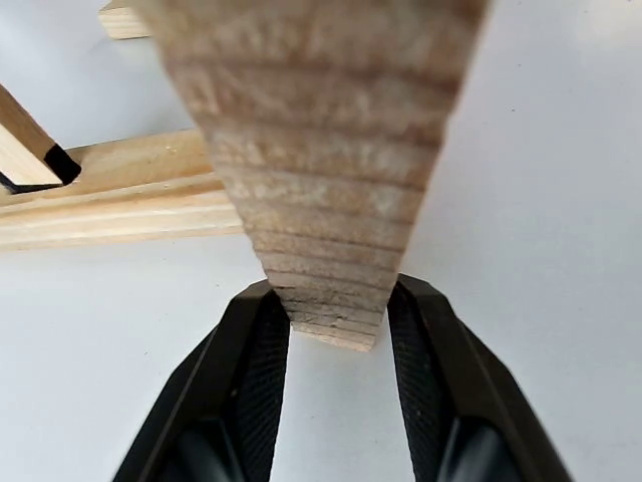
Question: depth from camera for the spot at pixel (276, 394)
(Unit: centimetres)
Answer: 7.3 cm

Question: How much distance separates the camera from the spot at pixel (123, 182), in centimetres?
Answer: 12.9 cm

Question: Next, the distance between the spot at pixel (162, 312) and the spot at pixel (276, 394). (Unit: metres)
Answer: 0.080 m

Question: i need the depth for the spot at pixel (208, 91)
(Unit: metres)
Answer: 0.040 m

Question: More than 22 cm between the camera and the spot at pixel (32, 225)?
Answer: Nope

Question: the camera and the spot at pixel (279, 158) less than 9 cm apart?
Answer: Yep

